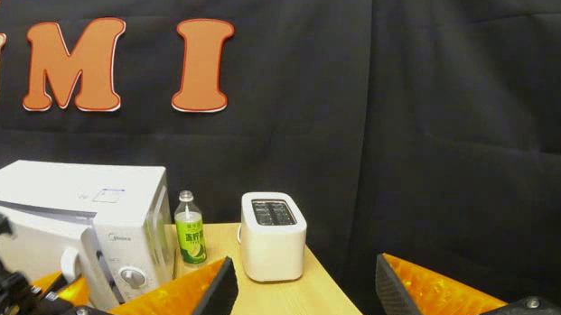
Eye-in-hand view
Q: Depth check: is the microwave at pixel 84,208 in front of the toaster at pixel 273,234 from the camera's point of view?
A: yep
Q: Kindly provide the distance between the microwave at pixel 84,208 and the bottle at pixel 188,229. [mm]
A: 264mm
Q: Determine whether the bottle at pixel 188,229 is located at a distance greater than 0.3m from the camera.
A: yep
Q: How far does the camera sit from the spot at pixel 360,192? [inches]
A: 40.2in
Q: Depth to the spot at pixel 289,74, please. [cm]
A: 89.6cm
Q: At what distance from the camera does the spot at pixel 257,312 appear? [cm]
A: 48.4cm
